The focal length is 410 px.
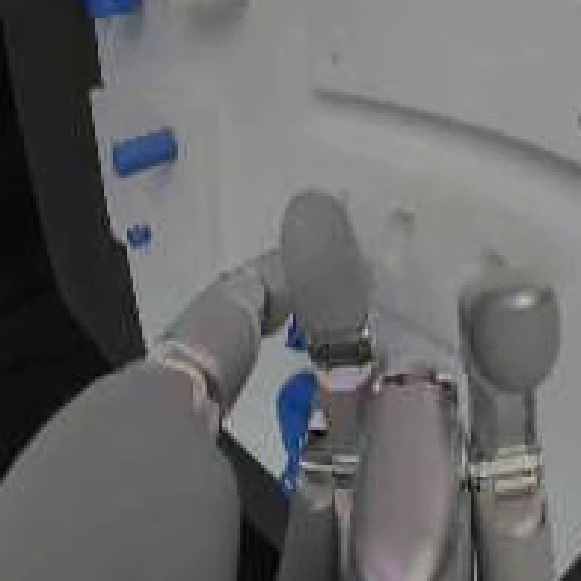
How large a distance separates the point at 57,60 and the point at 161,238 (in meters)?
0.230

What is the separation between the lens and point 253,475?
340mm

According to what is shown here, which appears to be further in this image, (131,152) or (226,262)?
(226,262)

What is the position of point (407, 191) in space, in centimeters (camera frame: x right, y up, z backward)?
(4.1, 2.9, -14.1)

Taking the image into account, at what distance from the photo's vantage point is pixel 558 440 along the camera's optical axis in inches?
5.15

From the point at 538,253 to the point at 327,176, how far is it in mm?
87

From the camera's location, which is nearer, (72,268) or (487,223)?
(487,223)

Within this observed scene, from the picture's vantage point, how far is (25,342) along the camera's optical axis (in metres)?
1.064

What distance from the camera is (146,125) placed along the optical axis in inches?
9.49

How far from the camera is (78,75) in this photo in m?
0.329

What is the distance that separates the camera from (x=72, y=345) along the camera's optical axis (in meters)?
1.103

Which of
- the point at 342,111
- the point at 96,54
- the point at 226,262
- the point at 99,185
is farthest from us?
the point at 99,185

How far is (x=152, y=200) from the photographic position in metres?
0.267

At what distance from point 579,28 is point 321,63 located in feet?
0.298

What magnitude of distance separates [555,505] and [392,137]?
13.5cm

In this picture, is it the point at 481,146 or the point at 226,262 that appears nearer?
the point at 481,146

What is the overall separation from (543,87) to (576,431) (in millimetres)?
96

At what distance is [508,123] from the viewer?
0.110 metres

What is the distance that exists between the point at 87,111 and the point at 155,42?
0.478 feet

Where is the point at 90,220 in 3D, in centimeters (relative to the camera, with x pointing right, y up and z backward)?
(-21.9, 6.8, -41.8)

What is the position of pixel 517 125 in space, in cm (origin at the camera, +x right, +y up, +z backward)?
(6.7, 4.1, -10.8)

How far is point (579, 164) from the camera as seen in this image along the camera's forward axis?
102 mm

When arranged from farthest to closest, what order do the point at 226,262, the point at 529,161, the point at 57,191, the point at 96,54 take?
the point at 57,191, the point at 96,54, the point at 226,262, the point at 529,161
